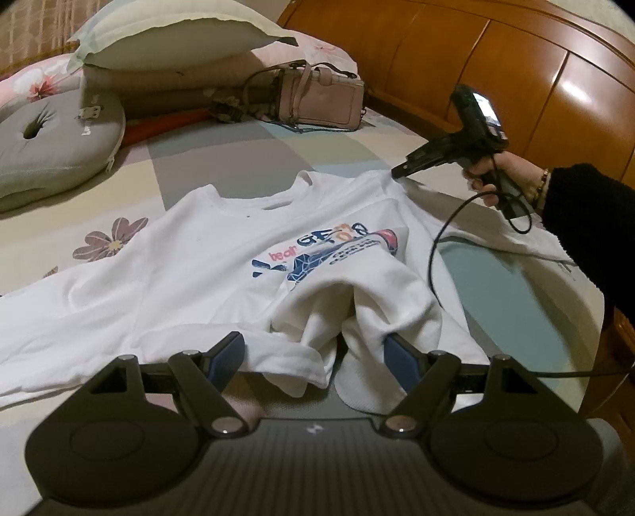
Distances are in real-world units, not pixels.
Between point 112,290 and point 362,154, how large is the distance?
1.625ft

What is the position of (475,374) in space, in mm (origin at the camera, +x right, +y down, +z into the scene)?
(52, 34, 80)

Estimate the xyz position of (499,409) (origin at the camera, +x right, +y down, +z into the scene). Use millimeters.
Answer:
(46, 35, 57)

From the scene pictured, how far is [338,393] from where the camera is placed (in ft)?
0.680

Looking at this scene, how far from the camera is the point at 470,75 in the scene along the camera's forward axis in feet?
1.993

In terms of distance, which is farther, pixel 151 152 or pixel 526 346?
pixel 151 152

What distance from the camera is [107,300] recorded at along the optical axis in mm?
224

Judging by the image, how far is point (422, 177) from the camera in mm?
536

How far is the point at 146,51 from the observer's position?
1.125ft

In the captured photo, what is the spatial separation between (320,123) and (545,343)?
62.1 centimetres

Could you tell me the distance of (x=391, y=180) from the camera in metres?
0.433

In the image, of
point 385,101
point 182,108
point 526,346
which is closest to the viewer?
point 526,346

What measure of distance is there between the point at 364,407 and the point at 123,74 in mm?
676

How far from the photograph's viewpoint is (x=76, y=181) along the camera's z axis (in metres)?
0.311

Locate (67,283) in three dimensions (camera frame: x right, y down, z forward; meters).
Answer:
(-0.250, 0.016, 0.222)

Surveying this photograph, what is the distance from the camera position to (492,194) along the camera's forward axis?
31.8 centimetres

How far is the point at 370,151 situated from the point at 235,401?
54.0 cm

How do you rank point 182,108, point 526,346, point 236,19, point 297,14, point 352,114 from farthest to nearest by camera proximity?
point 297,14
point 352,114
point 182,108
point 236,19
point 526,346

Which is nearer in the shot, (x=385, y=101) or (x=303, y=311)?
(x=303, y=311)

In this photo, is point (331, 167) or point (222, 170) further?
point (331, 167)

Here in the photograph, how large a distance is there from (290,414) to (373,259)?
4.83 inches

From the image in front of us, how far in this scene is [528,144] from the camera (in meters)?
0.545

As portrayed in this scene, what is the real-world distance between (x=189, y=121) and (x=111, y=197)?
0.960 feet
